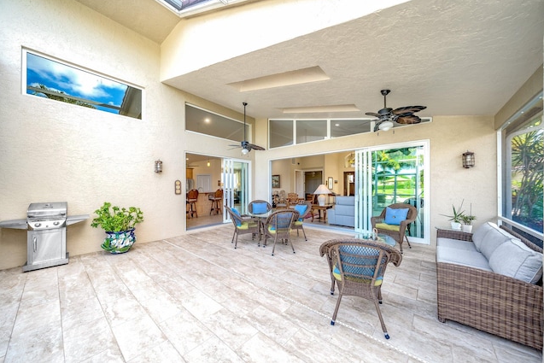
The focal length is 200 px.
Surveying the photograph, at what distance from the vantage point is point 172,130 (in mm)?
5293

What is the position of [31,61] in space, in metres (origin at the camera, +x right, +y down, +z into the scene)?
(-4.29, -2.13, 3.57)

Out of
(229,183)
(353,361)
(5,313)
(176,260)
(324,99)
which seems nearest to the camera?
(353,361)

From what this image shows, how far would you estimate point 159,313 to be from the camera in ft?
7.06

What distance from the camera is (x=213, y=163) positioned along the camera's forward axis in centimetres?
1132

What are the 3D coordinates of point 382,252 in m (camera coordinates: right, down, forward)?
(0.99, 0.64, 1.81)

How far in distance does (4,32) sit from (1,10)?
325 millimetres

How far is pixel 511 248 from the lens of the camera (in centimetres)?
204

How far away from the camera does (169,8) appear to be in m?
3.94

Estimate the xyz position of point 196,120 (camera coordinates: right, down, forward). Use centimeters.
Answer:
(-225, -183, 602)

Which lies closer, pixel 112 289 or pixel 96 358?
pixel 96 358

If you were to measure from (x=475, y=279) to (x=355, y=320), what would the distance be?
1.17 metres

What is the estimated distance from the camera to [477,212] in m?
4.21

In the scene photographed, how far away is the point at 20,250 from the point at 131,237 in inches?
62.0

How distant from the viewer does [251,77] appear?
3.91m

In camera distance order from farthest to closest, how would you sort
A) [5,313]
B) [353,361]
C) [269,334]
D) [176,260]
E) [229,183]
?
[229,183], [176,260], [5,313], [269,334], [353,361]

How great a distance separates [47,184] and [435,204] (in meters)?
7.88

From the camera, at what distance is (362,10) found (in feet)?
7.02

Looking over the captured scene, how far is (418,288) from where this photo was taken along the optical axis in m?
2.70

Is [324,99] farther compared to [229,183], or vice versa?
[229,183]

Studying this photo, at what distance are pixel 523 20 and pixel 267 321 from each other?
379 centimetres

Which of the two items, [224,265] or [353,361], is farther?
[224,265]

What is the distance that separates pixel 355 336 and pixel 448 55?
335cm
